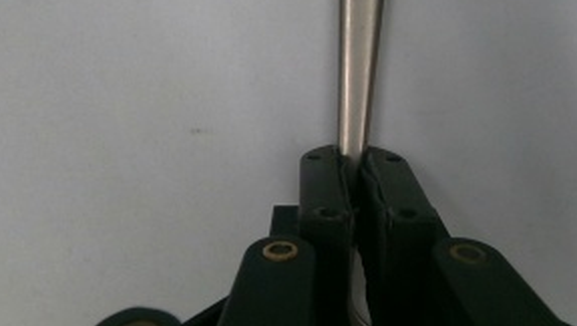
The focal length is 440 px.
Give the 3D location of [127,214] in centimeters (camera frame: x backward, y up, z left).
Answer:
(-10.8, -1.2, 3.9)

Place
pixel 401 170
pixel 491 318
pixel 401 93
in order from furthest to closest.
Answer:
1. pixel 401 93
2. pixel 401 170
3. pixel 491 318

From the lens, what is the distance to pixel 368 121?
0.10 m

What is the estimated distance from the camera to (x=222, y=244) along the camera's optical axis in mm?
108

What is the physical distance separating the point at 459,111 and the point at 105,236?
9.1 centimetres

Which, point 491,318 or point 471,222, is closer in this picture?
point 491,318

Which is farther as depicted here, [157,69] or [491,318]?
[157,69]

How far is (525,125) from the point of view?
0.10 meters

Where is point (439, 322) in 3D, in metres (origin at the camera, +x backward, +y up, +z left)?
(-0.067, -0.025, -0.023)

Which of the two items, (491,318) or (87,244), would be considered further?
(87,244)

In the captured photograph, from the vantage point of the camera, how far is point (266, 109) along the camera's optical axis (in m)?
0.10

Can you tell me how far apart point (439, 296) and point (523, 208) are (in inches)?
2.19

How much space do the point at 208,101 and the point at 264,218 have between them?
0.102 ft

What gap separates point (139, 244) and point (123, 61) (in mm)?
44

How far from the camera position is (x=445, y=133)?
0.10 meters

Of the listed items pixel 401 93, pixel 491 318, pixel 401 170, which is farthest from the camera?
pixel 401 93

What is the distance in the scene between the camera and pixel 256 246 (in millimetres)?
71

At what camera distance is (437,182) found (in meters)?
0.11

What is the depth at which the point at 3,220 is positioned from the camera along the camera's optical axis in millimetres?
109

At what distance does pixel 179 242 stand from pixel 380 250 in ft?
0.18

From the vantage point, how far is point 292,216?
0.08m

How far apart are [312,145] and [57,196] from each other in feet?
0.21

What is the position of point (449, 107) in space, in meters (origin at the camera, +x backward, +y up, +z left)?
(-0.103, 0.013, -0.039)
